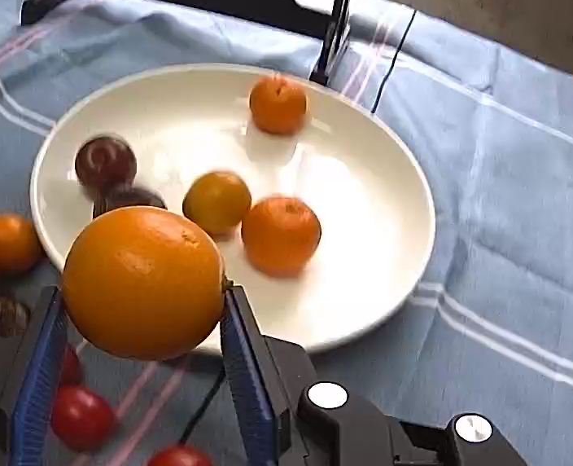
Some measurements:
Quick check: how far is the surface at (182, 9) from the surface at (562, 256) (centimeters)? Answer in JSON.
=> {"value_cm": 46.9}
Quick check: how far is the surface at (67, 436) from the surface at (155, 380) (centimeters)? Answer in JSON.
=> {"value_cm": 5.6}
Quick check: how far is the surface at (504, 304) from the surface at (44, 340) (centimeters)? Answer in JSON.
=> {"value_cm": 30.6}
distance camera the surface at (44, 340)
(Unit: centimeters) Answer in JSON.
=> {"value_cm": 8.7}
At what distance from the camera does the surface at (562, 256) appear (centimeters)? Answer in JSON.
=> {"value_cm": 36.2}
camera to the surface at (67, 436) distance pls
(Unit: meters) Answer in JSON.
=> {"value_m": 0.192}
